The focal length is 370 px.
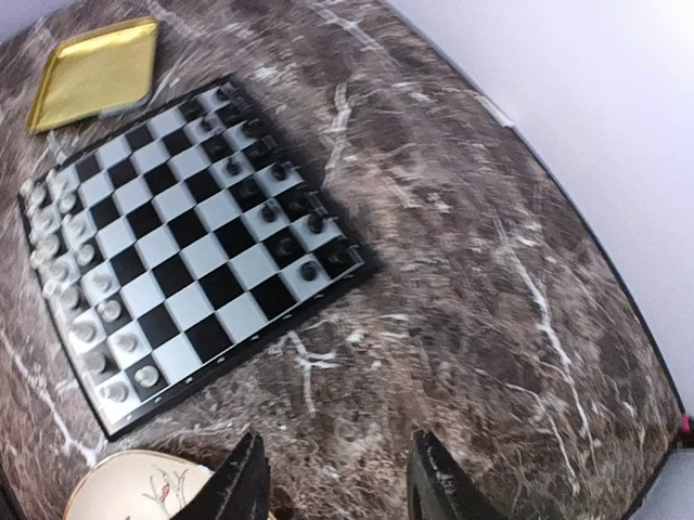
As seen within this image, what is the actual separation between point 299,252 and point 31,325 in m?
0.28

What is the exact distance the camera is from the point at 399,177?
0.38 metres

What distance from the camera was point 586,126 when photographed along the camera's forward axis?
1.185ft

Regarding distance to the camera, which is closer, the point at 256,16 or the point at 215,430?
the point at 215,430

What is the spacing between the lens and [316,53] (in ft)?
1.41

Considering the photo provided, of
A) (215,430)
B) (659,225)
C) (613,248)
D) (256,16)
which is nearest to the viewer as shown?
(215,430)

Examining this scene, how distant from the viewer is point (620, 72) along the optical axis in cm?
28.5

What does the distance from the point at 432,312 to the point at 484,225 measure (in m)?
0.12

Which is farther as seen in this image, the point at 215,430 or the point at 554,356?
the point at 554,356

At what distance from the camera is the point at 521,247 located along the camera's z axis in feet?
1.23

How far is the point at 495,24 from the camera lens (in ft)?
1.28

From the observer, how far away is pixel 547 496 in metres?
0.29

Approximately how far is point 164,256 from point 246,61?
0.893ft

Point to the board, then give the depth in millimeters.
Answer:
[207, 255], 307 millimeters

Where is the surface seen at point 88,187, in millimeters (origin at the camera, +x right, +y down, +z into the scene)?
(-249, -73, 310)

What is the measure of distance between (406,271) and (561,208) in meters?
0.24

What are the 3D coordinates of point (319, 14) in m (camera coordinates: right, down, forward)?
(-0.026, -0.361, 0.463)

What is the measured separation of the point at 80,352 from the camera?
261mm
